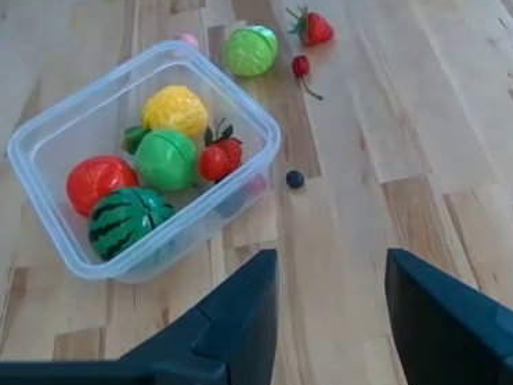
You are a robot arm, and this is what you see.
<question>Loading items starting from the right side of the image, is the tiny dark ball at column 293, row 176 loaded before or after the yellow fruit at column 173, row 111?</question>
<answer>before</answer>
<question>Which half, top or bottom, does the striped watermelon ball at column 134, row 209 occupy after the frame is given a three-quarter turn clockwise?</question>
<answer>bottom</answer>
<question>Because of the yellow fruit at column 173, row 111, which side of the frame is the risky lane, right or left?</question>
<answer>left</answer>
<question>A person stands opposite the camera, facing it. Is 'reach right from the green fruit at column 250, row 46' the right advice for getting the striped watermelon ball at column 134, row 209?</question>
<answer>yes</answer>
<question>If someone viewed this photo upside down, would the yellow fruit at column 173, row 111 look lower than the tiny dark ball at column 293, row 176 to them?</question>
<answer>yes</answer>
